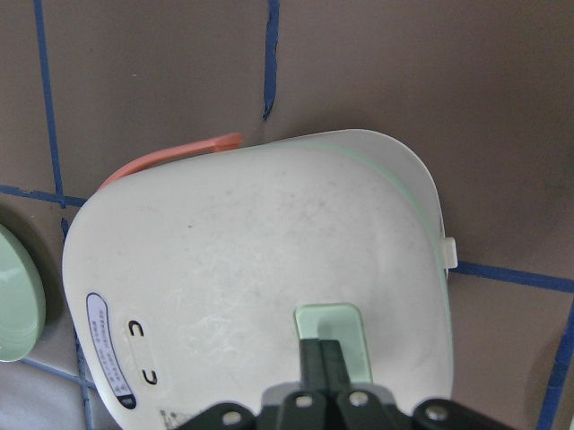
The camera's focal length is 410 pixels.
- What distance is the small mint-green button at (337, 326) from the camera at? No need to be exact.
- about 15 cm
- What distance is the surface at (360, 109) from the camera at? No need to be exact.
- about 31 cm
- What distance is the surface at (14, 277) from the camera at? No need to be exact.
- about 51 cm
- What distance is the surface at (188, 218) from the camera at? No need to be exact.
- about 17 cm
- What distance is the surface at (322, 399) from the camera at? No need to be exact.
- about 11 cm
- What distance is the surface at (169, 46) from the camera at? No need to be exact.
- about 36 cm
